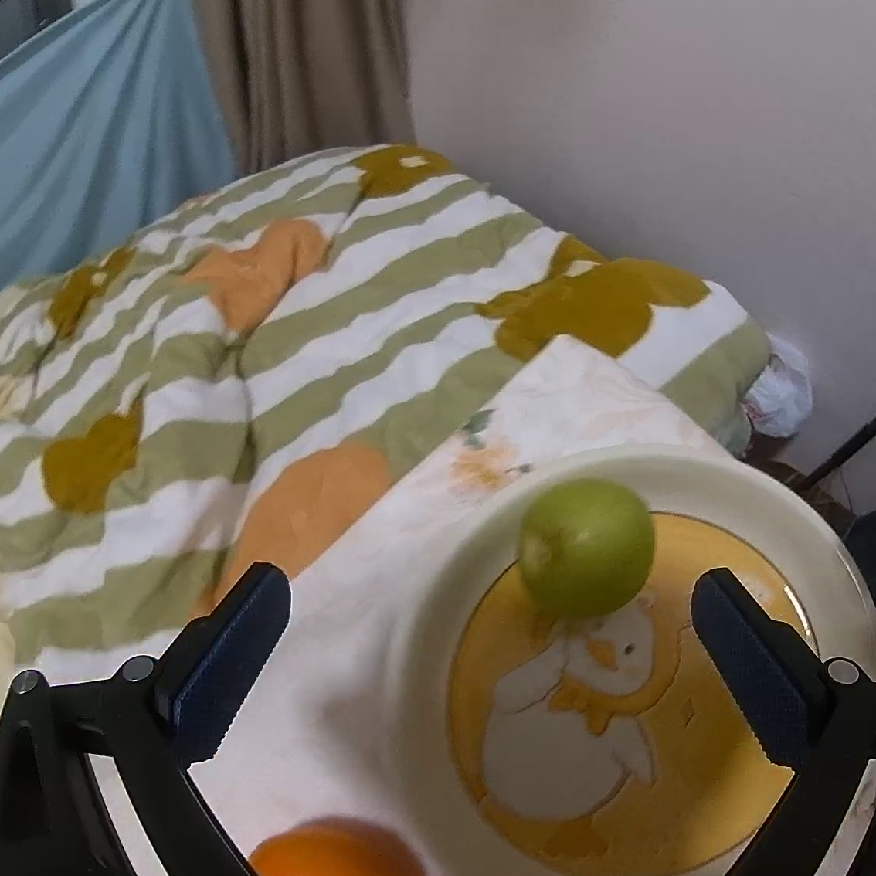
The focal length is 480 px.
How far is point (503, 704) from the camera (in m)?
0.160
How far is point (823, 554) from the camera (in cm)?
16.8
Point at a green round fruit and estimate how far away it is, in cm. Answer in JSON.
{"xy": [589, 532], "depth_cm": 15.0}
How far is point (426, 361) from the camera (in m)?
0.453
